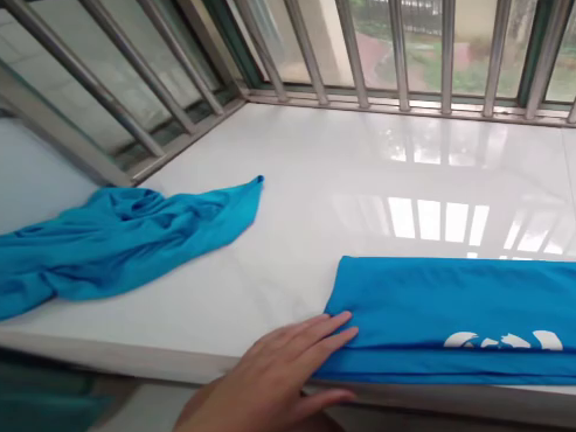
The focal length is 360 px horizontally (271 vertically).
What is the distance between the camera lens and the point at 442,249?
1.43m

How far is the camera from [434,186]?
44.24 inches

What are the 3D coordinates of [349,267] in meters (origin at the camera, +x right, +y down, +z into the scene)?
(0.083, 0.095, 0.532)

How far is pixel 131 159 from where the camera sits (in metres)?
0.88

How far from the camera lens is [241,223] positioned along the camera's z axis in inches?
26.85

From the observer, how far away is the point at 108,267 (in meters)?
0.67

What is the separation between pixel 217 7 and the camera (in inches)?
33.14

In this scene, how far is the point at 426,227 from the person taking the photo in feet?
4.47

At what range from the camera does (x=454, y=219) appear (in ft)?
4.03

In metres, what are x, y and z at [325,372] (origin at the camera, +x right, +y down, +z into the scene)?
(0.050, 0.241, 0.480)

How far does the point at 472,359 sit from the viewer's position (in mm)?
410

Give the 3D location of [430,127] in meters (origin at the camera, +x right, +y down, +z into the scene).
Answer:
(0.328, -0.287, 0.838)
